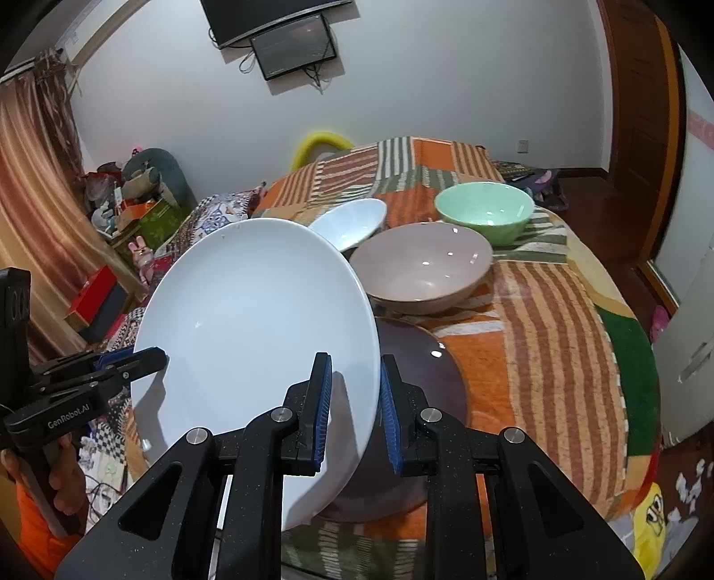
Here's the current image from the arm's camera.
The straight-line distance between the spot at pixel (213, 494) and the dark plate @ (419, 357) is 201 mm.
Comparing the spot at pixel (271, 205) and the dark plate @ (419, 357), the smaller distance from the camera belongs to the dark plate @ (419, 357).
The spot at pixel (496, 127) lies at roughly 1276 mm from the camera.
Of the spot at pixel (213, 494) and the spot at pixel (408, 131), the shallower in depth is the spot at pixel (213, 494).
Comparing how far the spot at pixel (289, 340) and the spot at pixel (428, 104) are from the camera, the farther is the spot at pixel (428, 104).
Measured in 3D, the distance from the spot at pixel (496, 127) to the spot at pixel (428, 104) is 464 mm.
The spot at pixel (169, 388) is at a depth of 165 mm.
